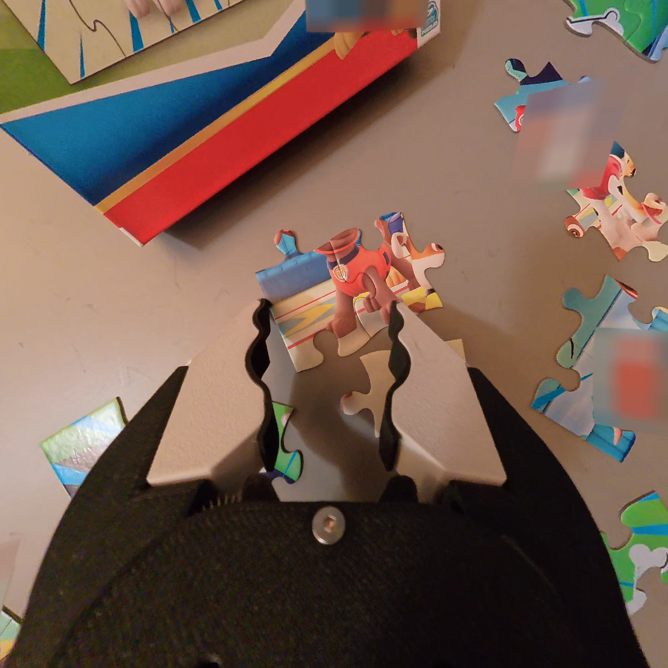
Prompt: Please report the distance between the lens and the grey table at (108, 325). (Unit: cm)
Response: 14.7 cm

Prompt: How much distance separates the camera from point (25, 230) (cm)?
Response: 14.6 cm

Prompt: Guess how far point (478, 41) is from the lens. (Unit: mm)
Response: 163 mm

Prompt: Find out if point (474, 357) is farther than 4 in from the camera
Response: yes

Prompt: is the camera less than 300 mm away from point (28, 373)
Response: yes

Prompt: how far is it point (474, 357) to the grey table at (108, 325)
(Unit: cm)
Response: 19.7 cm

